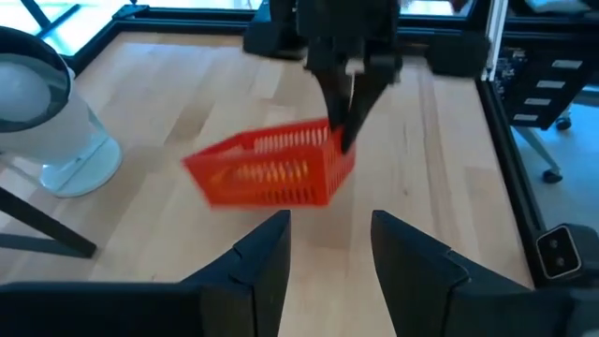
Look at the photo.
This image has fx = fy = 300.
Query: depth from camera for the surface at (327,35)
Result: Maybe 22.4 cm.
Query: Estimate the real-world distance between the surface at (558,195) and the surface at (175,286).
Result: Around 156.1 cm, point to point.
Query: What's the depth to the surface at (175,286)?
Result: Close to 3.5 cm.
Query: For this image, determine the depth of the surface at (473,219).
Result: I'd say 35.4 cm.
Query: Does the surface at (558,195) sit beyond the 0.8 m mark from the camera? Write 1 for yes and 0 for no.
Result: 1
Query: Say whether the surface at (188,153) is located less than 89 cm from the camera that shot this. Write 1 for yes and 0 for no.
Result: 1
